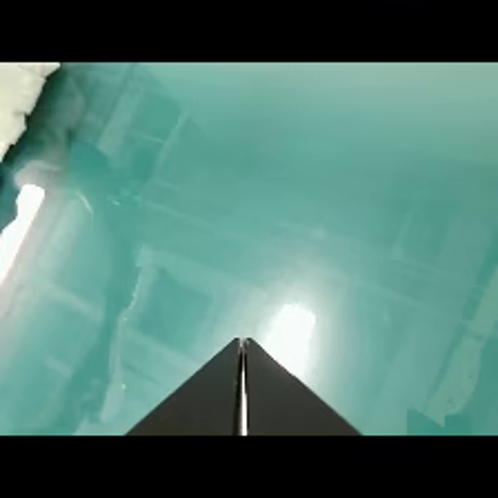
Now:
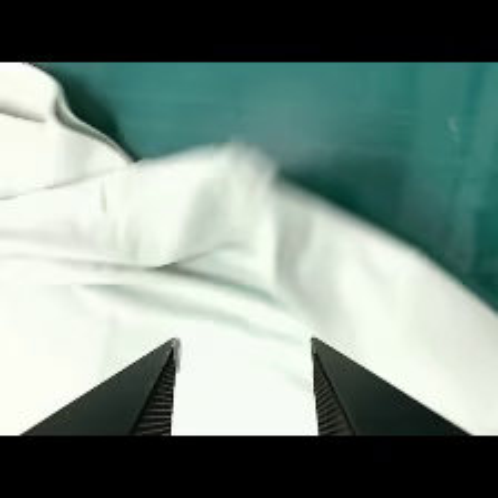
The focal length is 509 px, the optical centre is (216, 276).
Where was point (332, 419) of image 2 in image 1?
on the gripper
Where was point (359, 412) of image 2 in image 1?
on the gripper
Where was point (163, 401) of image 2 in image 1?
on the gripper
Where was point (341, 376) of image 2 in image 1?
on the gripper
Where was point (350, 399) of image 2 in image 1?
on the gripper
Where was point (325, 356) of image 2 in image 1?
on the gripper
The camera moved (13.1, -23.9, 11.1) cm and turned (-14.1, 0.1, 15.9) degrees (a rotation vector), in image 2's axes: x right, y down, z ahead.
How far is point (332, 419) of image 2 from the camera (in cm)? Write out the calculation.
Same point in image 1: it moves with the camera, so can't triangulate
Depth: about 13.9 cm
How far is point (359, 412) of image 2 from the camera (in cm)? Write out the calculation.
Same point in image 1: it moves with the camera, so can't triangulate
Depth: about 11.7 cm
